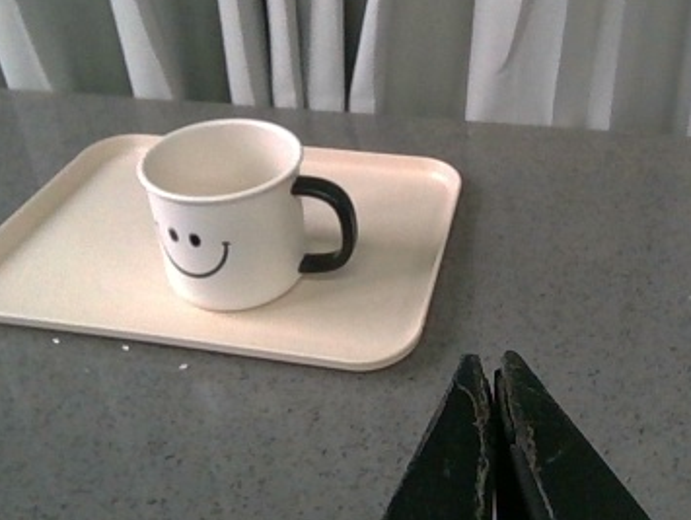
If I'm looking through this camera, how far away is pixel (x=329, y=378), in inches? No need to be exact. Approximately 17 inches.
If I'm looking through this camera, how far away is pixel (x=596, y=497), in inches? No need to be exact. Approximately 3 inches.
If I'm looking through this camera, how far away is pixel (x=98, y=174), in inches? No need to be exact. Approximately 25 inches.
If I'm looking through this camera, how far away is pixel (x=191, y=421), in inches? No need to be exact. Approximately 17 inches.
If I'm looking through this camera, how far away is pixel (x=592, y=423), in inches? No need to be exact. Approximately 16 inches.
If I'm looking through this camera, how far away is pixel (x=310, y=322), in inches? No need to be exact. Approximately 19 inches.
Can you measure pixel (x=592, y=423) to pixel (x=596, y=497), in inches? No need to be exact. Approximately 14 inches.
